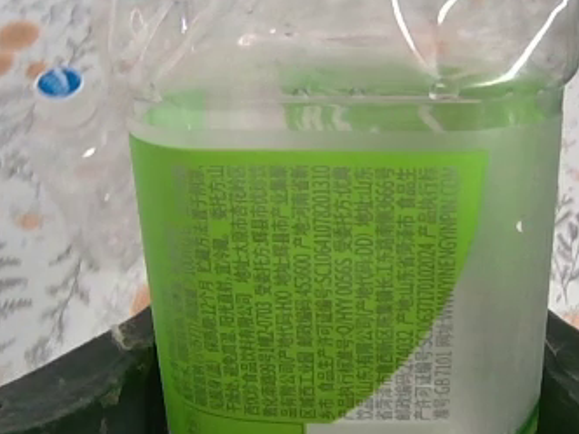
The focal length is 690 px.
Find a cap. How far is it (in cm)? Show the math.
Position in the image: (67, 101)
Endpoints: (41, 75), (87, 120)
Size in the image = sqrt((87 - 41)^2 + (120 - 75)^2) = 64 px
True size ≈ 3.6 cm
Distance from the camera = focal length * true size / size in the image = 690 * 3.6 / 64 = 38.8 cm
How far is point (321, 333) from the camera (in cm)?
7.2
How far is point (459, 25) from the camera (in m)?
0.067
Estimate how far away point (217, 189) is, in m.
0.070
